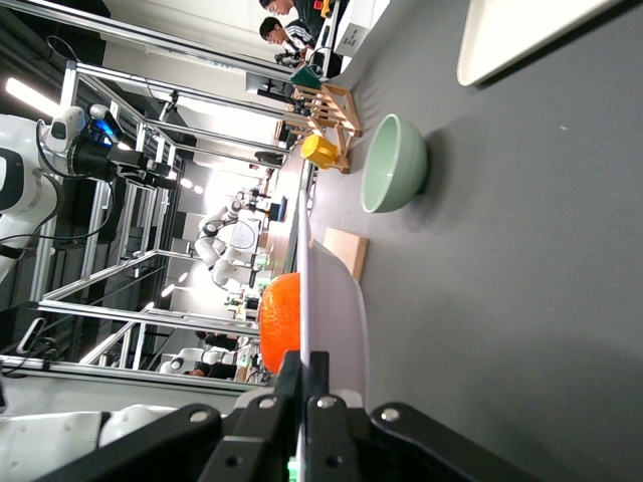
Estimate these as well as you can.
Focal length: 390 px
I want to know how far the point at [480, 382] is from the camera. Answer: roughly 0.32 m
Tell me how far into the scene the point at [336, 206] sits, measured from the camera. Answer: roughly 1.02 m
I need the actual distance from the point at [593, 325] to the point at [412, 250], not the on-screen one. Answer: roughly 0.28 m
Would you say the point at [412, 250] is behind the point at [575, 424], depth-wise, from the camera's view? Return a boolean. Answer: true
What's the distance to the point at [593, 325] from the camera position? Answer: roughly 0.23 m
